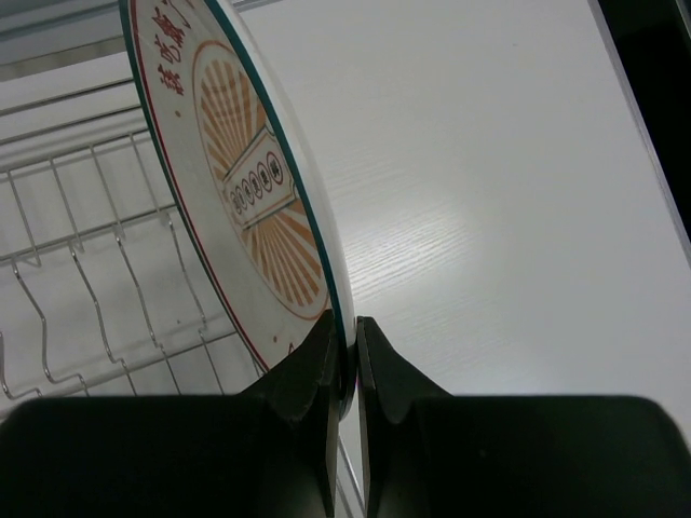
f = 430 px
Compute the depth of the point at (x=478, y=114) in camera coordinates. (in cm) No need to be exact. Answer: around 40 cm
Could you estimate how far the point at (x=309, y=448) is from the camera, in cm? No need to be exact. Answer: around 7 cm
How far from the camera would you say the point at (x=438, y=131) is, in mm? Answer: around 389 mm
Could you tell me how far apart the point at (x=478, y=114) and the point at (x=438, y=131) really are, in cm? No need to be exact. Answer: around 4 cm
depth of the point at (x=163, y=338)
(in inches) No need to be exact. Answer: around 13 in
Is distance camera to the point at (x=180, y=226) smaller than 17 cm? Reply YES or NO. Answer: NO
